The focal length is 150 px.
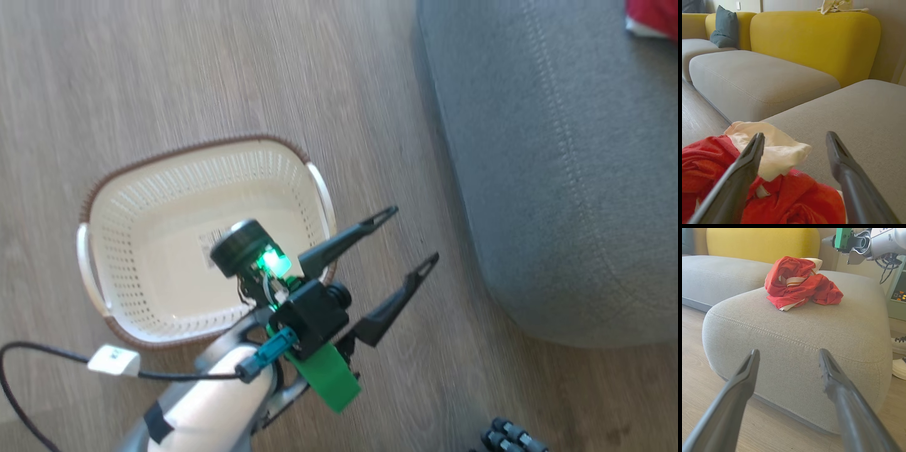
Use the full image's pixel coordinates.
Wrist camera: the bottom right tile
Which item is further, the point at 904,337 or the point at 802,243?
the point at 802,243

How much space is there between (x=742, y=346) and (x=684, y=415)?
1.195 feet

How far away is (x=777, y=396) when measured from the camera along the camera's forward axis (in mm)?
445

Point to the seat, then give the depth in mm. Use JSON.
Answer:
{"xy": [797, 330], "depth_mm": 372}

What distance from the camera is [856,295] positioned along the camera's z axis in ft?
1.949

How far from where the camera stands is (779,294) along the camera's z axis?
435 mm

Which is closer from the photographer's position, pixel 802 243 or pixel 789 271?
pixel 789 271

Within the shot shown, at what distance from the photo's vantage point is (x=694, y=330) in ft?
3.229

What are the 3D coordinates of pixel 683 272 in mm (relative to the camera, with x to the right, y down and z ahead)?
(-758, -459, 1010)

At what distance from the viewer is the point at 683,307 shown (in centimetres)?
123.1

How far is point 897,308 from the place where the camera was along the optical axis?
4.658 feet

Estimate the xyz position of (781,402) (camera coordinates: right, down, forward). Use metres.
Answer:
(-0.038, 0.184, 0.453)

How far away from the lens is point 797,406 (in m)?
0.421

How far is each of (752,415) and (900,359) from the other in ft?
2.537

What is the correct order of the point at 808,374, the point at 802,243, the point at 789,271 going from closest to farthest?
the point at 808,374 → the point at 789,271 → the point at 802,243

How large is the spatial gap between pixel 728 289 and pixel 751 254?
62.5 centimetres

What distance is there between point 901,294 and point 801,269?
4.521 feet

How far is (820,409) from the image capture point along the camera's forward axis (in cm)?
38.4
